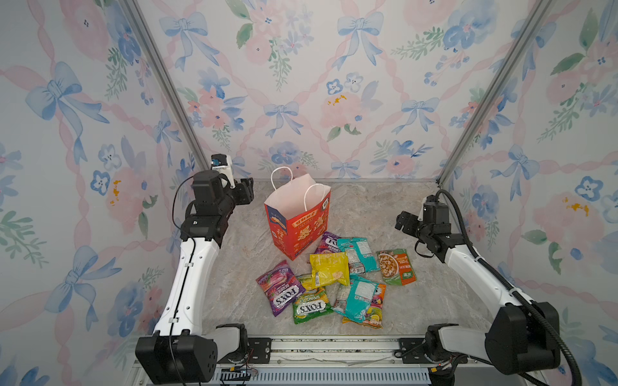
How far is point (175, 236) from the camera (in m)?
0.954
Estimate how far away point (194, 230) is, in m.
0.502
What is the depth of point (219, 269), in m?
0.932
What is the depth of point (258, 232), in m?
1.040
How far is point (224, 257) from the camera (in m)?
0.960
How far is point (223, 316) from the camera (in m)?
0.824
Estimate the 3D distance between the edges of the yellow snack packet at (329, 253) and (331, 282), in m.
0.108
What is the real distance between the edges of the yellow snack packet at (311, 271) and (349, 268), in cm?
14.1
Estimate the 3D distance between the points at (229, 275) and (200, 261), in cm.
49.2
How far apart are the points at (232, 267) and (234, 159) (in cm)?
52.9
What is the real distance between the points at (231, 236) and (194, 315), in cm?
63.2
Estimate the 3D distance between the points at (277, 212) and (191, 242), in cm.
32.0
